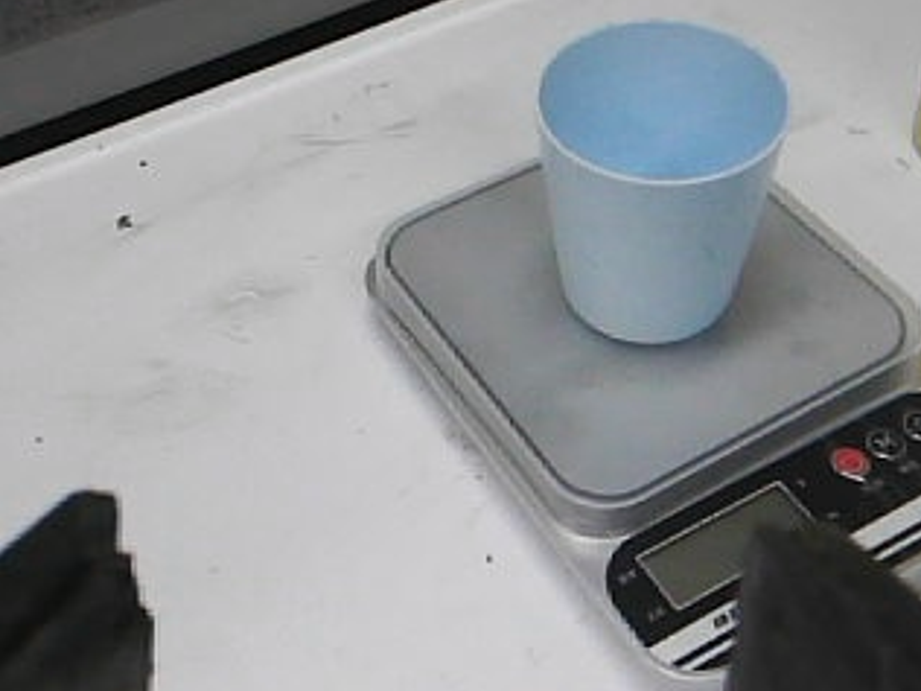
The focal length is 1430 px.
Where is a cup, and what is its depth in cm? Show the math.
Position in the image: (660, 112)
Edge pixels: (663, 21), (663, 342)
Apparent span = 342 - 21 = 321 px
Physical span ≈ 10.1 cm
Depth = focal length × physical span / apparent span = 1430 × 10.1 / 321 = 45.0 cm
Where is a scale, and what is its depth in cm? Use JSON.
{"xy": [648, 453], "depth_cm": 43.4}
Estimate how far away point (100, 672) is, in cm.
10.6
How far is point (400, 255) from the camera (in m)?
0.50
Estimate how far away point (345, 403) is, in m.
0.50
